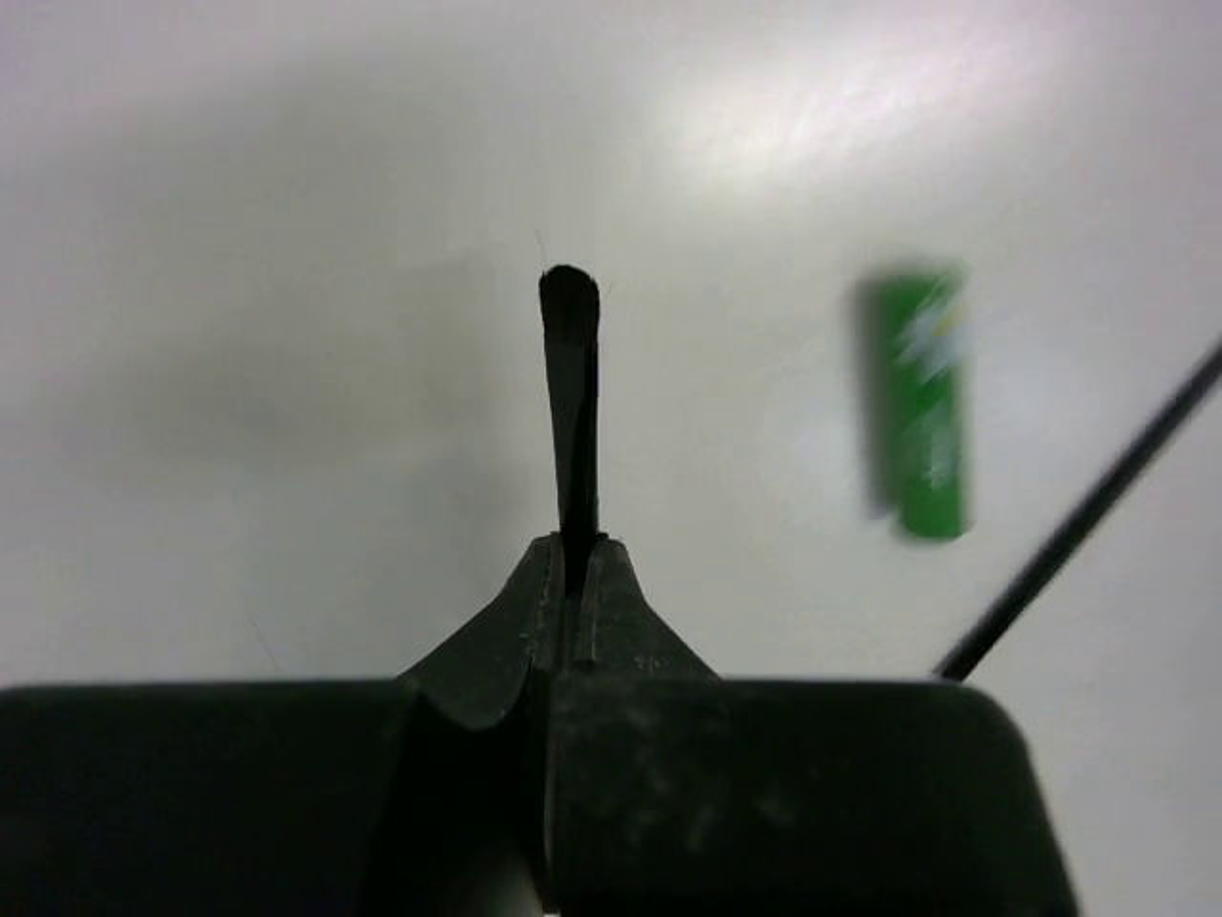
Which side edge of the frame is the green tube closest to: right or left?
Answer:
right
Is the horizontal gap from the green tube to the right edge bigger than half the image width?
Answer:
no
